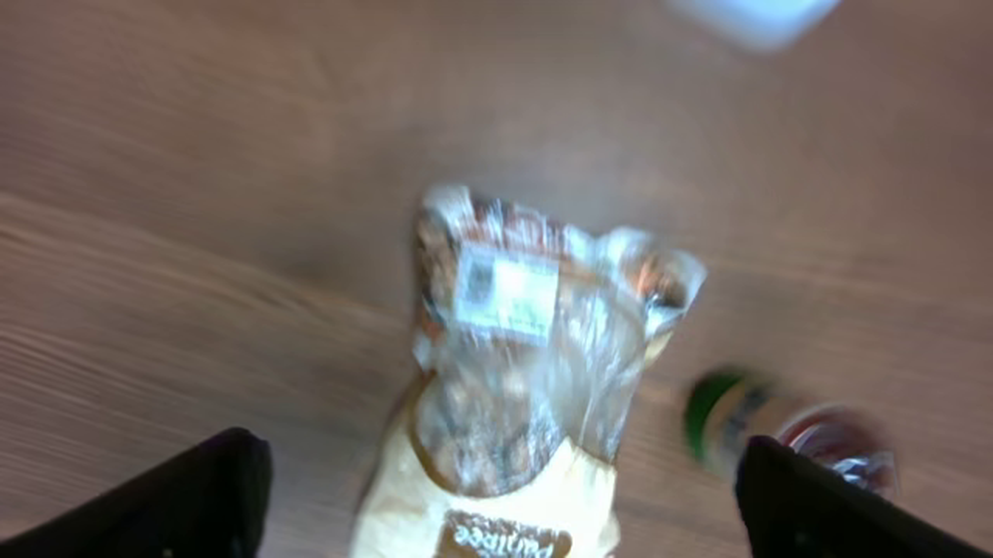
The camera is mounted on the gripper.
The off-center distance of the bag at column 553, row 309 from the gripper centerline is 0.028 meters right.
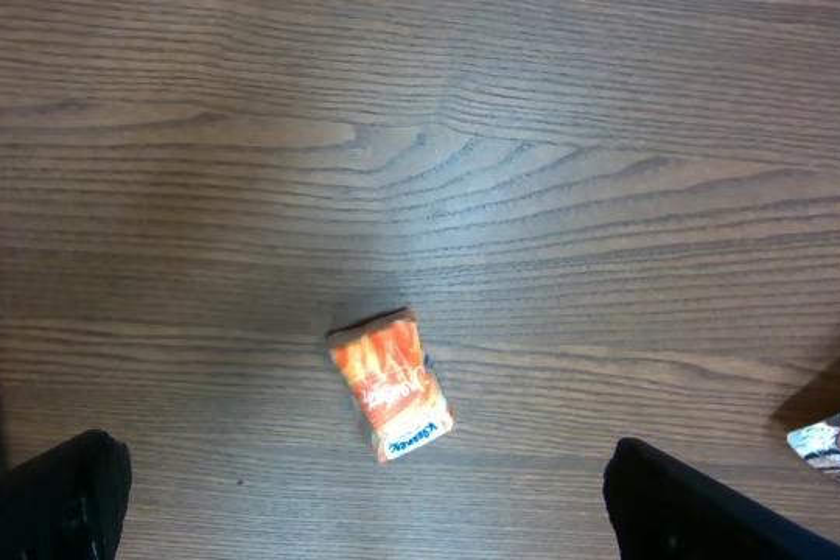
The off-center distance of the small orange packet from the gripper centerline is 0.008 meters right.
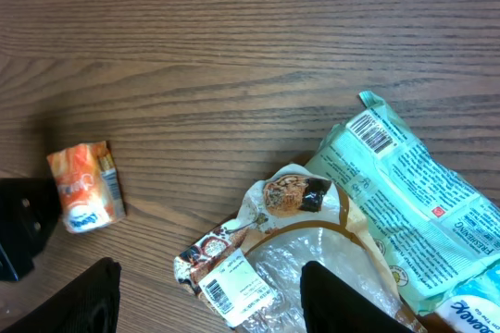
The off-center distance of the green packet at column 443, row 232 from the gripper centerline is 0.125 meters right.
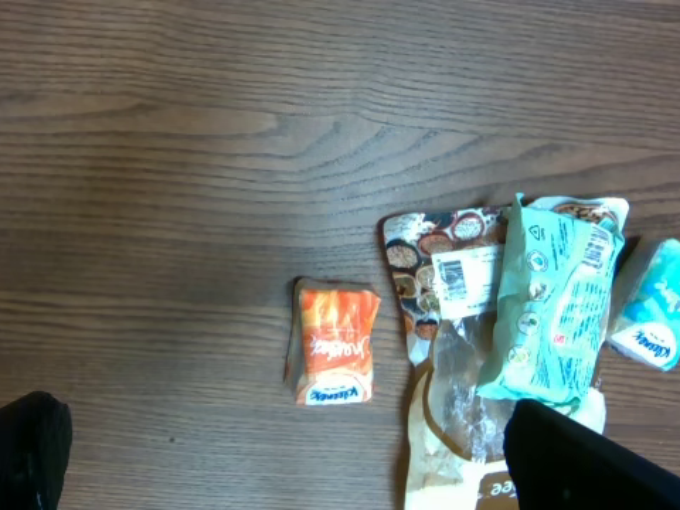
The off-center distance of the orange packet from the gripper centerline is 0.028 meters right.
